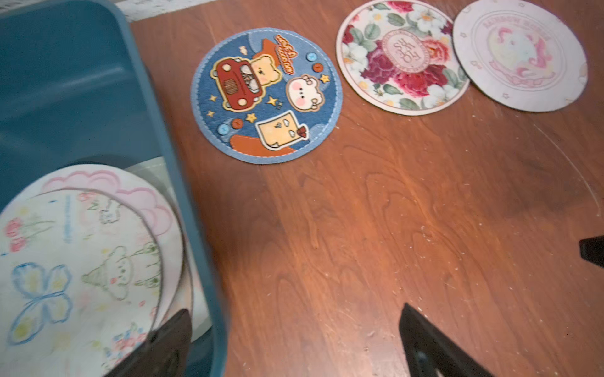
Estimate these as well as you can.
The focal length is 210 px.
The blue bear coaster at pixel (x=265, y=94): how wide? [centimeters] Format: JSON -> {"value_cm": 18.3}
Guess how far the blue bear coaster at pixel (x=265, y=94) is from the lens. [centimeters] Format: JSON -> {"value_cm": 26.2}
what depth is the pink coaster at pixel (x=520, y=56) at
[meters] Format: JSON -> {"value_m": 0.283}
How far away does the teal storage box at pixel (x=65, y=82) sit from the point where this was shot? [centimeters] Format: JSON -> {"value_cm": 24.5}
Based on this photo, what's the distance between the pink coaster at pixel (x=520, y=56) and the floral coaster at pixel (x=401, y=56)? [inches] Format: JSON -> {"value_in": 6.3}
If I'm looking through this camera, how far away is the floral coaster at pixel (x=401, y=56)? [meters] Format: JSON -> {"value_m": 0.281}
